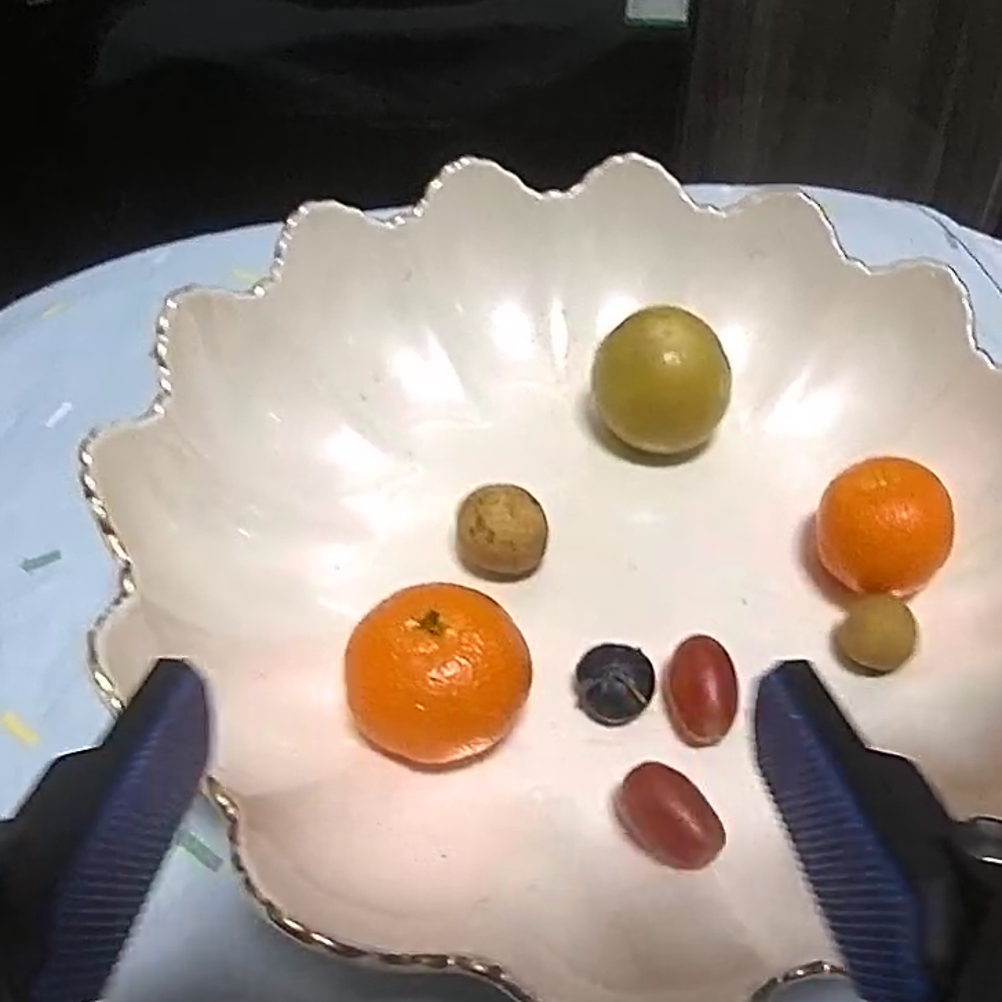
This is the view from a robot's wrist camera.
If this photo were flipped horizontally, left to right, would the green fruit at (658, 379) be on the right or left side of the black dishwasher at (272, 62)?
left
To slide the green fruit at (658, 379) to the horizontal centre of the photo, which way should it move, right or left?
left
The arm nudges the black dishwasher at (272, 62) directly toward the dark grape at (612, 682). In which image direction does the black dishwasher at (272, 62) move, right or left?
right
If depth is the z coordinate along the optical axis, pointing away from the lens, is the depth of the dark grape at (612, 682) lower than that of the black dishwasher at (272, 62)?
yes
